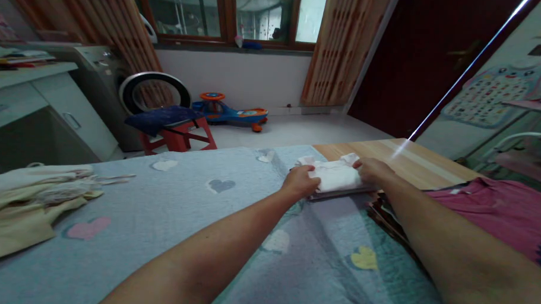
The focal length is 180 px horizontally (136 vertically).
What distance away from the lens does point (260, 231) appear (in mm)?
257

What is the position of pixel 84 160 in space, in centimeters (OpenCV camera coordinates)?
(-103.0, 6.5, 101.4)

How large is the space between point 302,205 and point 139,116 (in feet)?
3.33

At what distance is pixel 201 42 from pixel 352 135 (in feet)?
6.12

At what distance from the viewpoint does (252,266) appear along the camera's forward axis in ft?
1.04

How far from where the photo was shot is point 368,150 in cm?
69.1

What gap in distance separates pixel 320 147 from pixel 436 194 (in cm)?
37.6

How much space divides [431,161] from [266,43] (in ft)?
6.95

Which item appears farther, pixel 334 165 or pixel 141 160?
pixel 141 160

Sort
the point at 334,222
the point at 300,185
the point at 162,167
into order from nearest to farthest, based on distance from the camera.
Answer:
the point at 300,185 < the point at 334,222 < the point at 162,167

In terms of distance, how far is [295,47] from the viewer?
1974mm

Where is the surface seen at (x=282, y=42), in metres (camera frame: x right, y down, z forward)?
(0.127, -1.491, 1.981)

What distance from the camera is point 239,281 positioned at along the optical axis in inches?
11.48

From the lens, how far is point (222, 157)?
64.3cm

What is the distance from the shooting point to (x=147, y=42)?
1458 millimetres

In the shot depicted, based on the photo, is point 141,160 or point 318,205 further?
point 141,160

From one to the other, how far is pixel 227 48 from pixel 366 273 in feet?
7.50

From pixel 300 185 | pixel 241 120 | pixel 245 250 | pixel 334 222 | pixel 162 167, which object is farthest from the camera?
pixel 241 120

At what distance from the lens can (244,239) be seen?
0.23 metres

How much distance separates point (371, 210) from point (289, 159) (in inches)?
11.28

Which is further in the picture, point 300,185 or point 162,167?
point 162,167

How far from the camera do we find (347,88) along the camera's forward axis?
2.37 metres

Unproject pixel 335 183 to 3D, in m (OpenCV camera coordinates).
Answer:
(0.148, 0.095, 0.413)
